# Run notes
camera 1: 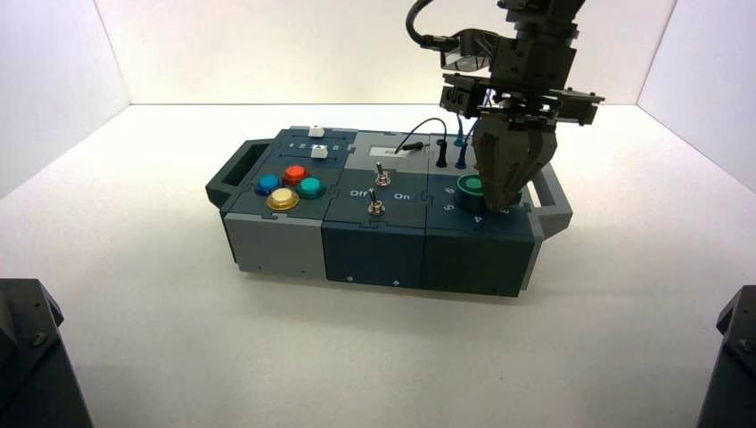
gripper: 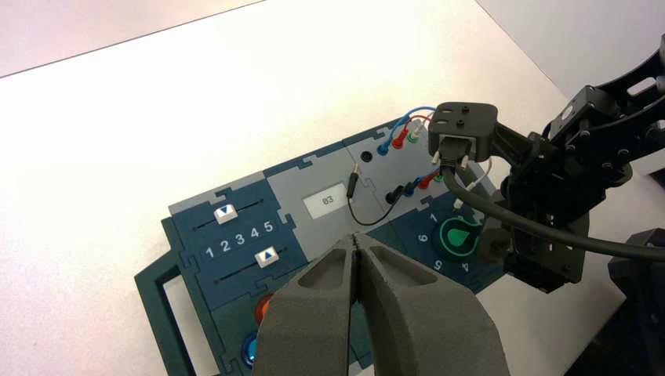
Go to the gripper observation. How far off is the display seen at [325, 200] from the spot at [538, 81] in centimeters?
The direct distance between the spot at [538, 81] and the display seen at [325, 200] works out to 52.1 centimetres.

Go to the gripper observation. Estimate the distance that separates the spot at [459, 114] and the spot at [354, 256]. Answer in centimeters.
Going straight from the spot at [459, 114] to the spot at [354, 256] covers 19.1 centimetres.

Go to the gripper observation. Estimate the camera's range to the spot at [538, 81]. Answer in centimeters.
In camera coordinates, the spot at [538, 81] has a depth of 63.2 centimetres.

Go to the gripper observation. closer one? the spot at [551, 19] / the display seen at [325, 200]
Between the spot at [551, 19] and the display seen at [325, 200], the one that comes first in depth is the display seen at [325, 200].

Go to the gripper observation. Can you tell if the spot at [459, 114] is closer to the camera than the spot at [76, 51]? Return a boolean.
True

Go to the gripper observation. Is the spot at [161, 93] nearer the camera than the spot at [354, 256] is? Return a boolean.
False

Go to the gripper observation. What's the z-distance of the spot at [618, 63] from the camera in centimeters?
From where the picture was taken, the spot at [618, 63] is about 55.2 centimetres away.

